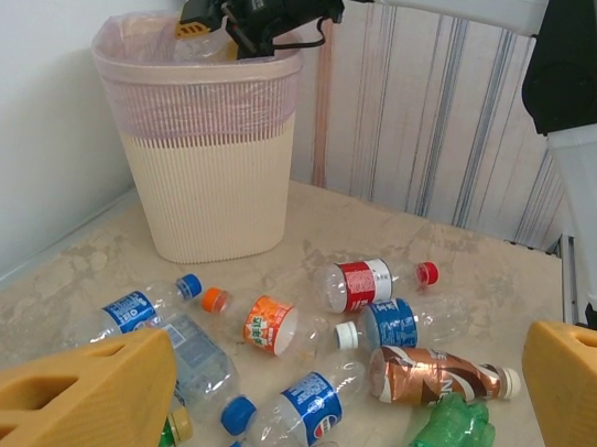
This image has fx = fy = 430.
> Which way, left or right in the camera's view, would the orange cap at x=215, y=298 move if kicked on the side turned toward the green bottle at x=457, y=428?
Left
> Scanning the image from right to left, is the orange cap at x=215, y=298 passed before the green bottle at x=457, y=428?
No
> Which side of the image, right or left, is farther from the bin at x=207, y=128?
Right
